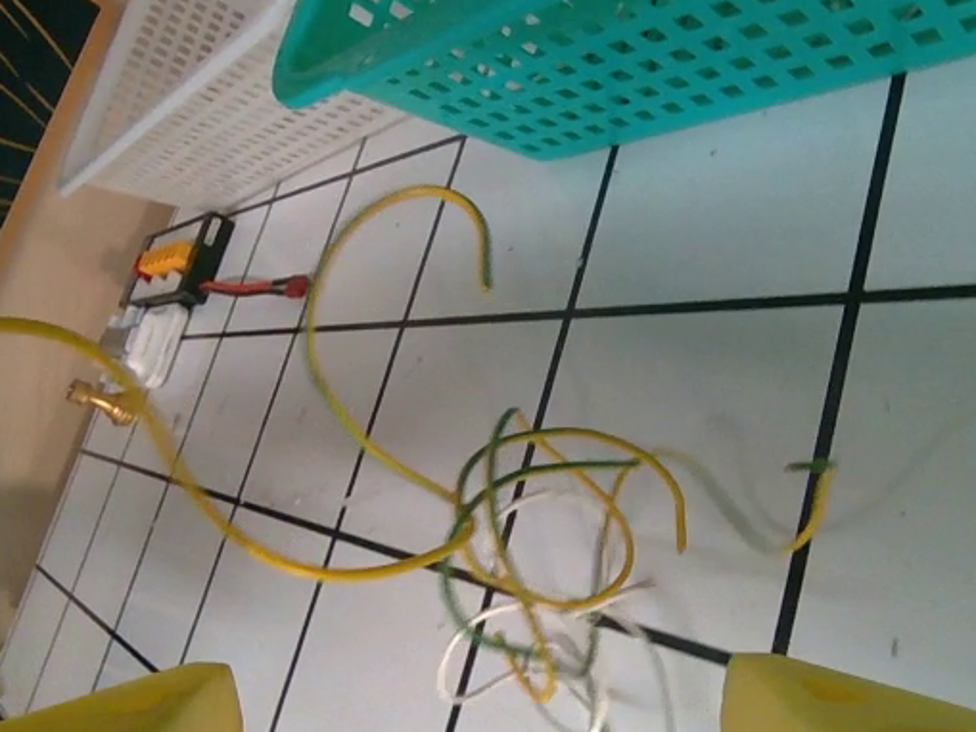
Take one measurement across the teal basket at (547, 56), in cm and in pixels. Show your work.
Real size ≈ 21.0 cm
Edge pixels: (278, 55), (959, 55)
Apparent size = 959 - 278 = 681 px
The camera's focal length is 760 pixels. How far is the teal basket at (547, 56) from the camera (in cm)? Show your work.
Depth = focal length * real size / apparent size = 760 * 21.0 / 681 = 23.4 cm
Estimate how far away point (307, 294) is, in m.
0.430
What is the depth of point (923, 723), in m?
0.071
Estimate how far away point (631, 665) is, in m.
0.210
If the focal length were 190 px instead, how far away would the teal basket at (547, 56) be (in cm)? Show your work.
Depth = focal length * real size / apparent size = 190 * 21.0 / 681 = 5.9 cm
